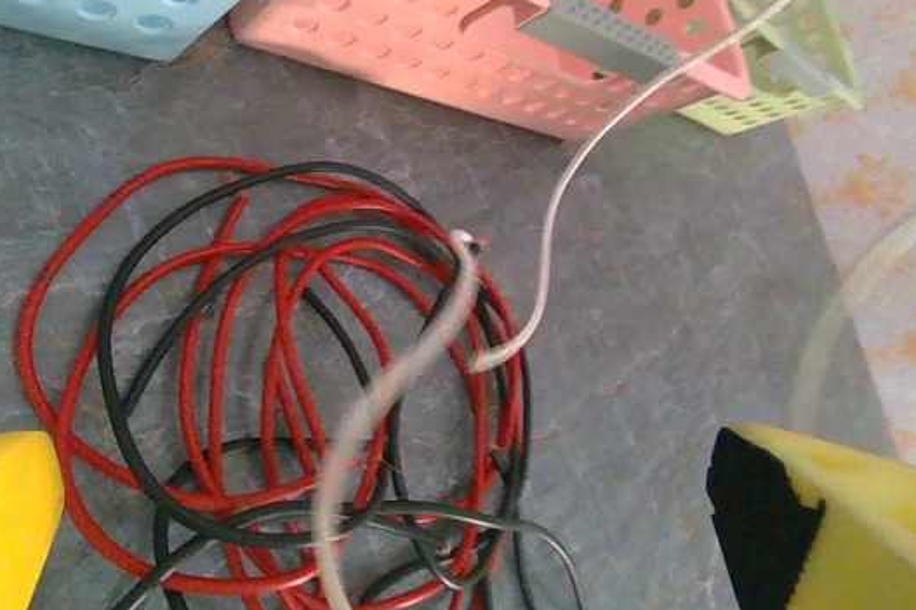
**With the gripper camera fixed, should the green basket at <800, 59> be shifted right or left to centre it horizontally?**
left

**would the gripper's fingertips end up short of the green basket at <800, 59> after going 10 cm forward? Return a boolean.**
true

